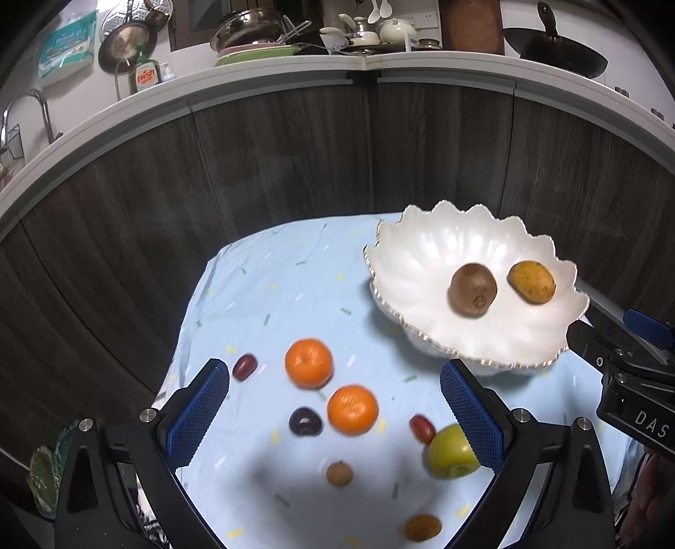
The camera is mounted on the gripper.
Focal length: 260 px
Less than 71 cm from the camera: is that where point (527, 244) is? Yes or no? Yes.
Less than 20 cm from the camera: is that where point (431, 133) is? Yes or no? No.
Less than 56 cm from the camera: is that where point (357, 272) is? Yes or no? Yes.
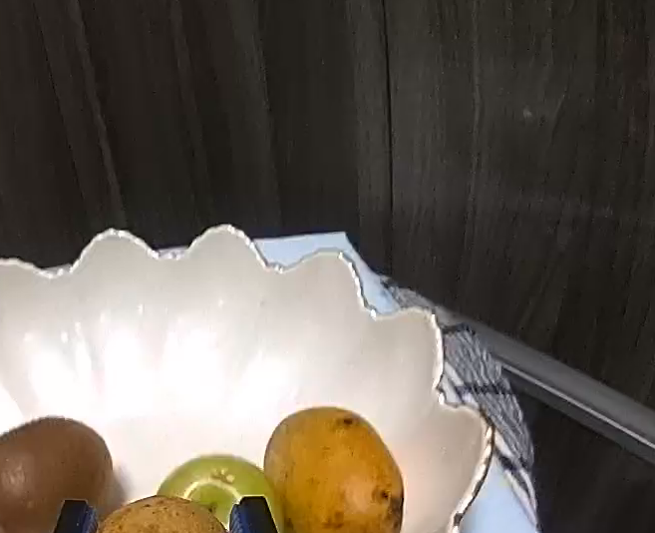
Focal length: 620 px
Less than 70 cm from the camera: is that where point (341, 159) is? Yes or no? Yes.
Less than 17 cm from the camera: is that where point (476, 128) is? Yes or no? No.
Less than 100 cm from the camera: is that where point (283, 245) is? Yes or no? Yes.
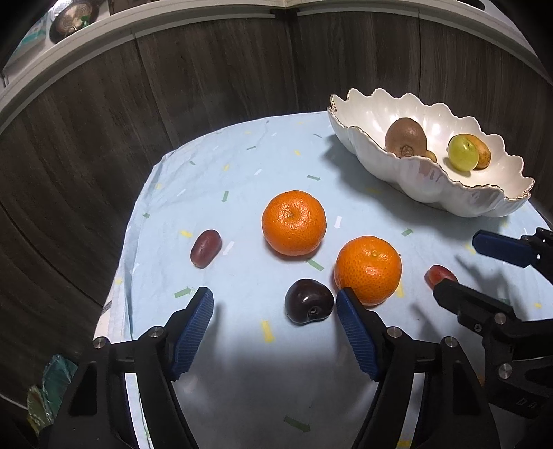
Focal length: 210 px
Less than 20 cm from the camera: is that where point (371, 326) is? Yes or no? Yes.
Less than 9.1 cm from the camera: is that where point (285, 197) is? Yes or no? No.
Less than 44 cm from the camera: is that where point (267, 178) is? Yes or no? Yes.
